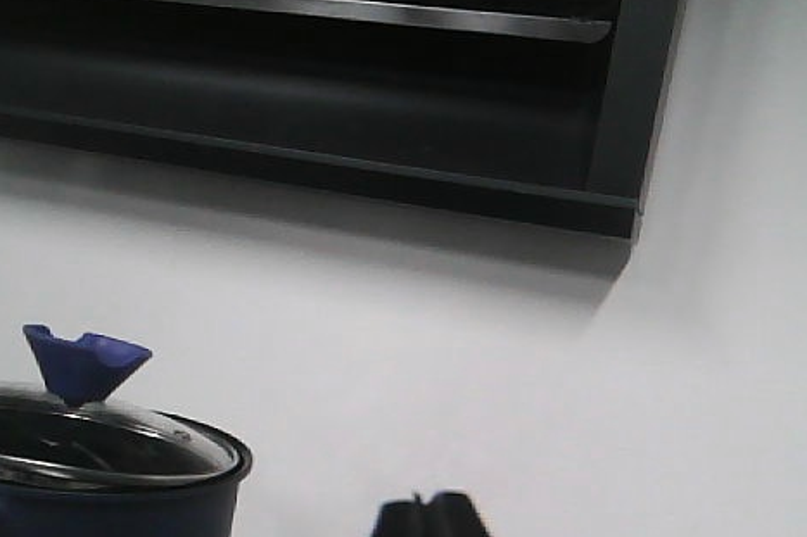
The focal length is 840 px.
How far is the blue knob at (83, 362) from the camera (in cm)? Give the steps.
Actual span ≈ 3.7 cm
Edge pixels: (77, 406), (88, 332)
Span in the image = √((88 − 77)² + (406 − 332)²) = 75 px
Distance = focal length × actual span ÷ span in the image = 840 × 3.7 ÷ 75 = 41.4 cm
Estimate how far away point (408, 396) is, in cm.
65.7
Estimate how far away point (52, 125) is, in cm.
68.2
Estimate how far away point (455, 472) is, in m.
0.646
